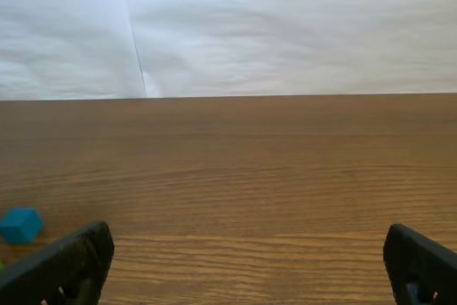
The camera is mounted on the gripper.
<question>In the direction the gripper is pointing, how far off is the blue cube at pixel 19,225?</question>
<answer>14.8 cm.</answer>
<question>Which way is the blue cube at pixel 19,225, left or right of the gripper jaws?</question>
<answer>Left.</answer>
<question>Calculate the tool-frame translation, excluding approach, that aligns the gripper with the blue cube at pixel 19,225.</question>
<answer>Left by 24.3 cm, down by 13.8 cm.</answer>
